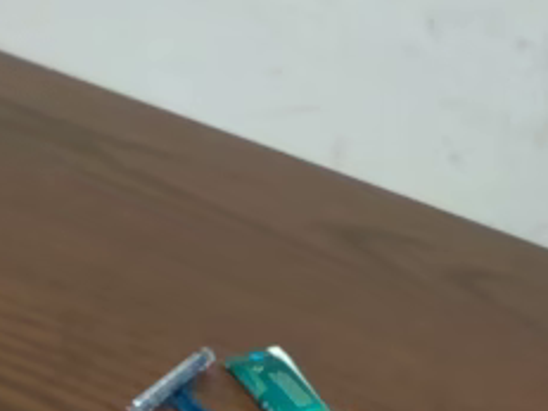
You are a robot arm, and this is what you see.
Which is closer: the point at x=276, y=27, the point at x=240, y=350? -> the point at x=240, y=350
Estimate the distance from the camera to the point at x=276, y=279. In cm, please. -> ~46.6 centimeters
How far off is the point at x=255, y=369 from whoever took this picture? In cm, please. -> ~36.7 centimeters
